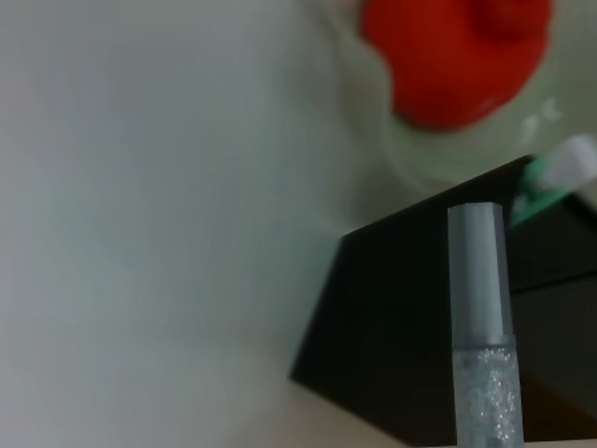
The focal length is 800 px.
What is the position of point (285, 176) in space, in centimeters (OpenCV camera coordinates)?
(-0.6, -2.1, 35.4)

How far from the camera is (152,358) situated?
301 millimetres

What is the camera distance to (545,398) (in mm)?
257

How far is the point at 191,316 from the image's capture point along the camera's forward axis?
313mm

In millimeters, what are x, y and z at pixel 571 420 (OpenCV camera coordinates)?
(89, 65, 264)

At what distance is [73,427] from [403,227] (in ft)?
0.47

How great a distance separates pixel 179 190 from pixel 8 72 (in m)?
0.08

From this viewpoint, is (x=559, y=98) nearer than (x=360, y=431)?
No

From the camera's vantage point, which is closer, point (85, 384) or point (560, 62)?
point (85, 384)

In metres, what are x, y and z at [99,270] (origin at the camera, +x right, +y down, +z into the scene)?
(-0.074, 0.017, 0.298)

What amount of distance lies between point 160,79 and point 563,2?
0.773ft

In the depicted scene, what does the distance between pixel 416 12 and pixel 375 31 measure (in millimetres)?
20

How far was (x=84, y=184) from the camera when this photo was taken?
0.999 feet

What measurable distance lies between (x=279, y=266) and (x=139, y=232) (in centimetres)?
6.3

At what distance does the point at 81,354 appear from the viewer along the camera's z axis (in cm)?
28.7

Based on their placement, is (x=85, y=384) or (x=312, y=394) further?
(x=312, y=394)

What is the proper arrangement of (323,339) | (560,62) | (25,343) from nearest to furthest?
1. (25,343)
2. (323,339)
3. (560,62)

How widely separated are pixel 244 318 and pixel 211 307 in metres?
0.01

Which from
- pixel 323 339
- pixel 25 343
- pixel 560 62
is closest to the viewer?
pixel 25 343

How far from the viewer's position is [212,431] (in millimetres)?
305

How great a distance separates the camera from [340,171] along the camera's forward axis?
37.1cm

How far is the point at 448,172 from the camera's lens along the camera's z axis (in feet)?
1.32

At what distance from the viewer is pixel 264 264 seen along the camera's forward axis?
0.34 meters
